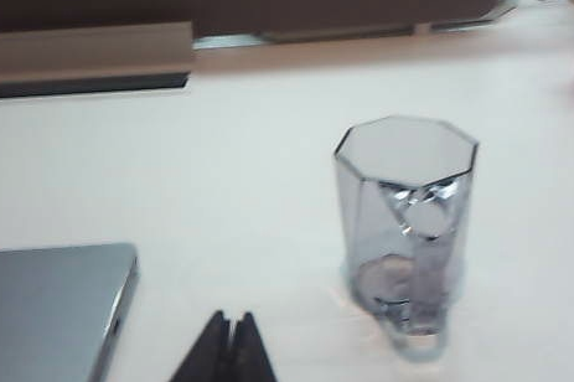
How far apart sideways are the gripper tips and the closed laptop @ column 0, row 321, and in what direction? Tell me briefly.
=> Just about 6 inches to the left.
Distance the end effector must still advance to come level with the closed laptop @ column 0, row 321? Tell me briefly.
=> The closed laptop @ column 0, row 321: 6 inches.
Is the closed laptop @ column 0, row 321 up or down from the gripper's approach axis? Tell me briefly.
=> The gripper should go down.
